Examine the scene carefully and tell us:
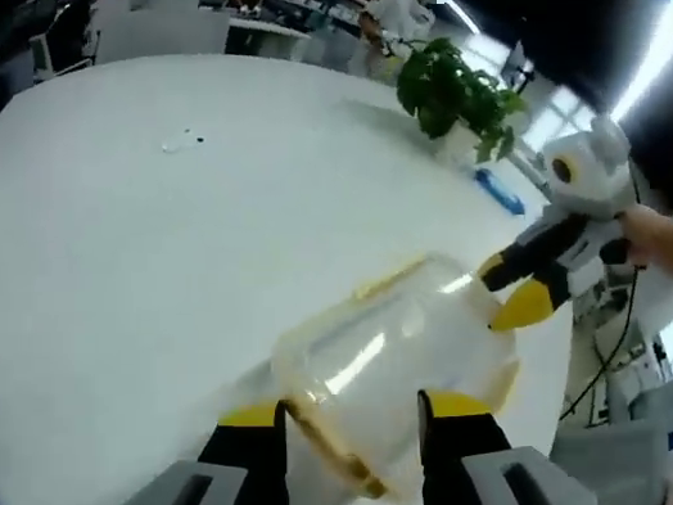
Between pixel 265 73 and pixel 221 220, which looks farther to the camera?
pixel 265 73

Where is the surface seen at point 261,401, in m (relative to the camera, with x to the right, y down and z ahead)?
(-0.050, 0.095, 0.152)

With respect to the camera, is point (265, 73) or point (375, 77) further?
point (375, 77)

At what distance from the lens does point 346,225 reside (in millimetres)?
300

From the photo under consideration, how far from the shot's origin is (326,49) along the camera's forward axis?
2.518 meters

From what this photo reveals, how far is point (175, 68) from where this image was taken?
1.563 ft

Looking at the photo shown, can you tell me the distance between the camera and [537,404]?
0.762 feet

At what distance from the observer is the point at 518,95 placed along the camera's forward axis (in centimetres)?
51.4

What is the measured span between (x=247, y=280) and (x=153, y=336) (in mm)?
87

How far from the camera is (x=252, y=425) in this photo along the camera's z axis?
3.05 inches

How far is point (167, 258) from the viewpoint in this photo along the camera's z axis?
18.9 centimetres

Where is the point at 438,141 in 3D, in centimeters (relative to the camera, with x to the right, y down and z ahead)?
(24.4, -27.2, 59.3)

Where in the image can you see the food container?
(400, 361)

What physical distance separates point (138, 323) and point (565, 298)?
0.990ft

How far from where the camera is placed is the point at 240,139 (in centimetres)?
33.8

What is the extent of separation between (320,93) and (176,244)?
23.95 inches

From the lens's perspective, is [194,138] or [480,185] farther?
[480,185]

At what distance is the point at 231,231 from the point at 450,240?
0.975 ft
